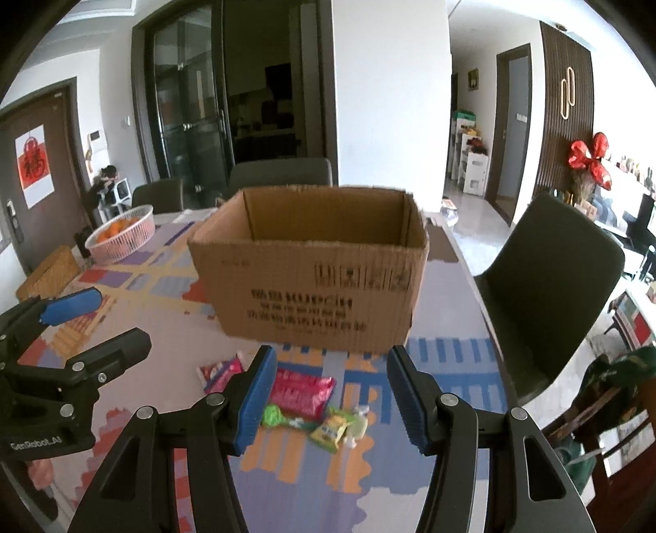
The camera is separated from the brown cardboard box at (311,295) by 23.7 cm.
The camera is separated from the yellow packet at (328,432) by 20.2 cm.
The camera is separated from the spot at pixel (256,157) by 307.4 cm.
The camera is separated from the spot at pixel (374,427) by 21.8 cm.
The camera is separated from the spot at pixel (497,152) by 244.6 cm.
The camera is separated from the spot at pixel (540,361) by 45.2 cm.
